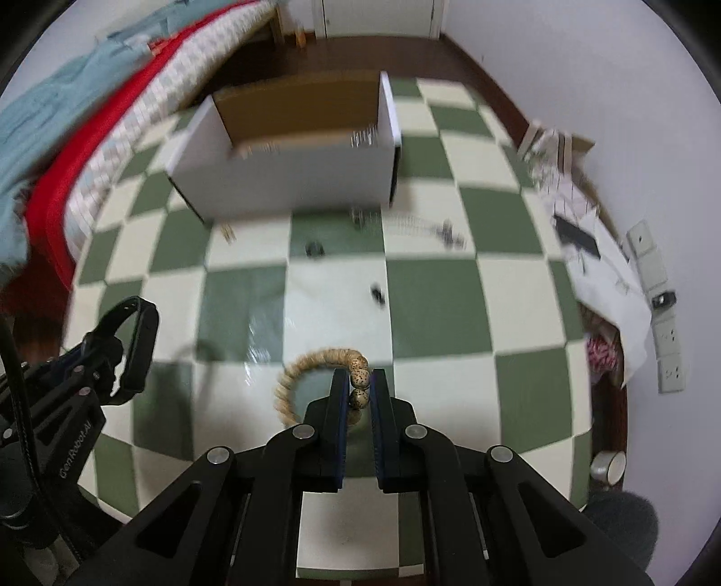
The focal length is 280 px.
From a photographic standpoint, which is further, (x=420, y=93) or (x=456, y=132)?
(x=420, y=93)

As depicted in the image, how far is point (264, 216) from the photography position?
237mm

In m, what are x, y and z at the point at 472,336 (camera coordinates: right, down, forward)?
(0.087, 0.023, 0.200)

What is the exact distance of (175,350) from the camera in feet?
0.649

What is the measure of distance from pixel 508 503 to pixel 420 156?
29.8cm

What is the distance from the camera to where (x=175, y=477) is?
0.163m

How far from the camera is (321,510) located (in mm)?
160

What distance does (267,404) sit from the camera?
0.186m

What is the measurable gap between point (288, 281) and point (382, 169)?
11.4 centimetres

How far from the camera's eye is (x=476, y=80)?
1.103m

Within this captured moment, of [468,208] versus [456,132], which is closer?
[468,208]

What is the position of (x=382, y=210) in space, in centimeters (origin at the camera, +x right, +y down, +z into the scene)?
(2.1, -8.5, 23.6)

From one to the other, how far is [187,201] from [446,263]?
235 millimetres

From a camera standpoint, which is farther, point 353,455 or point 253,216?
point 253,216

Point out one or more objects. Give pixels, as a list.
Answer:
- wooden bead bracelet [316, 365]

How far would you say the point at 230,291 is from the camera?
8.41 inches

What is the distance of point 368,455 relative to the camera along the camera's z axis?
0.571 ft

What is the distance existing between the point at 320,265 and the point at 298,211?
6.0 cm
